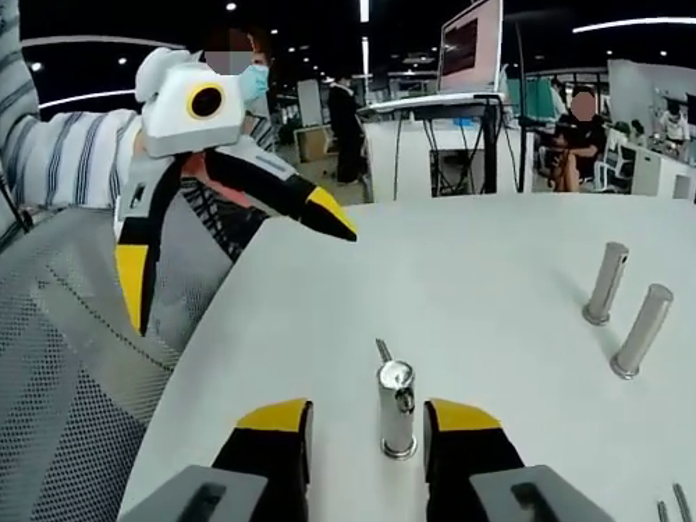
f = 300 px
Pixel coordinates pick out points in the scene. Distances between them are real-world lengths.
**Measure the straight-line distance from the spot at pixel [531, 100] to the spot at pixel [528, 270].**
roughly 1618 mm

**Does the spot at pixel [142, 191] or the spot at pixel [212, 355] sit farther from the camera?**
the spot at pixel [212, 355]

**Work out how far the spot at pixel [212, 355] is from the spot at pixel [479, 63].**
roughly 661 mm

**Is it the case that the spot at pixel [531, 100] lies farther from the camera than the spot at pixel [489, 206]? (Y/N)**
Y

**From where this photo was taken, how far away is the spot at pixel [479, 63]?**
roughly 461 mm

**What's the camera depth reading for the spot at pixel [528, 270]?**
roughly 247 mm

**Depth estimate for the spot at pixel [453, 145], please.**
roughly 1662 mm

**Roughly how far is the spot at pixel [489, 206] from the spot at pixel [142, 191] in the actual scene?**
roughly 430 mm

